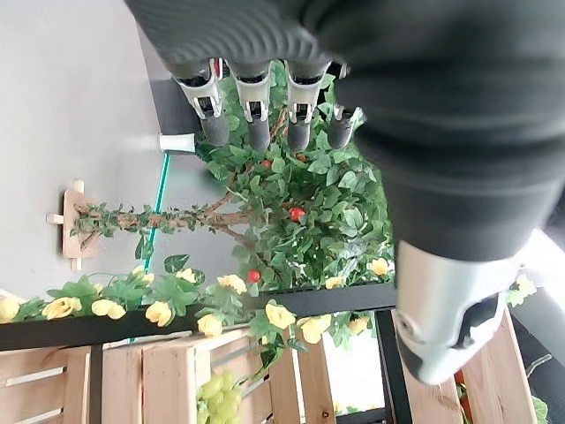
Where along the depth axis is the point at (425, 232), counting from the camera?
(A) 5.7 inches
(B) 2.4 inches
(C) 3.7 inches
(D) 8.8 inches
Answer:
B
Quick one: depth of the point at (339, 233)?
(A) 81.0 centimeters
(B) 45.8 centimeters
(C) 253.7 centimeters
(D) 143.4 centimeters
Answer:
A
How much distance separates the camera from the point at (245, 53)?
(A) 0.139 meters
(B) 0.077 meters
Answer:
B
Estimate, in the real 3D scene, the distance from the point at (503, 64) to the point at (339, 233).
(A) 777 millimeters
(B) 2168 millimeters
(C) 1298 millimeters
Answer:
A
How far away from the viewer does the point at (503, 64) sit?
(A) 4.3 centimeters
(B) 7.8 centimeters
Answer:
A
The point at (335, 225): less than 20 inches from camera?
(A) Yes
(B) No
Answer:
B
